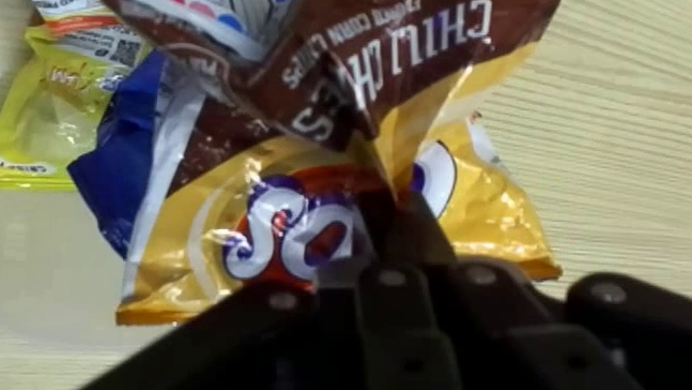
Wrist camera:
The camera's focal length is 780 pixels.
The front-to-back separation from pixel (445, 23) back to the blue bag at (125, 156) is 4.0 inches.
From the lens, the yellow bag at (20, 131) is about 11.6 inches away.
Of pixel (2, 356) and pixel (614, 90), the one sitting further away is pixel (614, 90).
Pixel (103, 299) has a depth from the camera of 12.6 inches.
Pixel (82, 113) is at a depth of 11.2 inches.
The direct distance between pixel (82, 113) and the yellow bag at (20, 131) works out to 1.3 inches.
